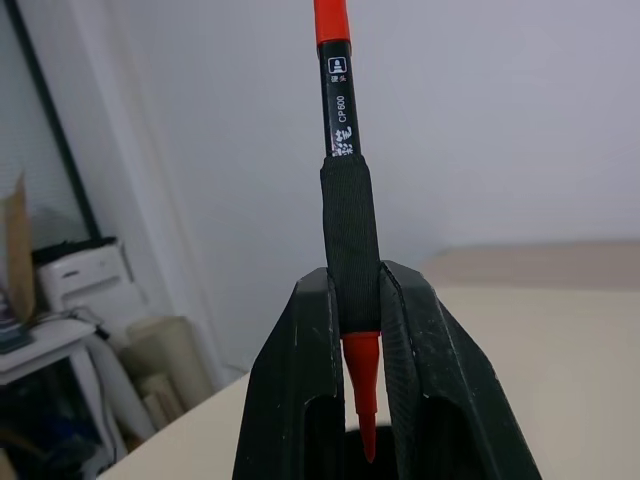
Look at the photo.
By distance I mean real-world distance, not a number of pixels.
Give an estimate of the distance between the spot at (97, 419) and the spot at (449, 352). Close to 119.8 centimeters.
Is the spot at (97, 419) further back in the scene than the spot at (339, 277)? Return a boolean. True
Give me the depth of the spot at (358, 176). 10.0 centimeters or so.
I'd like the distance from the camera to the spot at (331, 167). The depth is 10.2 centimeters.
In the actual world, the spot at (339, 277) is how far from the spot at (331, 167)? Best guess: 2.8 centimeters.
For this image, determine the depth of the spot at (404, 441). Around 6.7 centimeters.
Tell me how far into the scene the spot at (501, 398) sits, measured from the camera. Approximately 6.0 centimeters.
